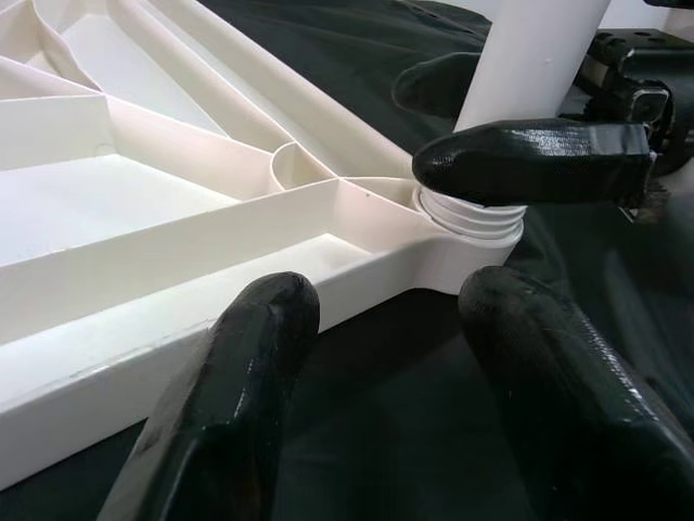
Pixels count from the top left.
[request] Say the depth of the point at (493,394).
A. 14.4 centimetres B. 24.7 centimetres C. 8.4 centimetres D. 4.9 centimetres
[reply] C.
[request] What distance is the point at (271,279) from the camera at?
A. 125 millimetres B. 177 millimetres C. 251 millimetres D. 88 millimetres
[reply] D.
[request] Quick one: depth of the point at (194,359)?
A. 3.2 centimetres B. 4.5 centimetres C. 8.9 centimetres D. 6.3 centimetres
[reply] D.
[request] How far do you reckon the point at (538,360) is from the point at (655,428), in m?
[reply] 0.017 metres.
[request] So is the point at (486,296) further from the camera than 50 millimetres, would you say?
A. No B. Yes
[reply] B.
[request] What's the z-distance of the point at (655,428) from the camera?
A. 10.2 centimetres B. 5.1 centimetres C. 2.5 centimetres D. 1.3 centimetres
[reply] B.
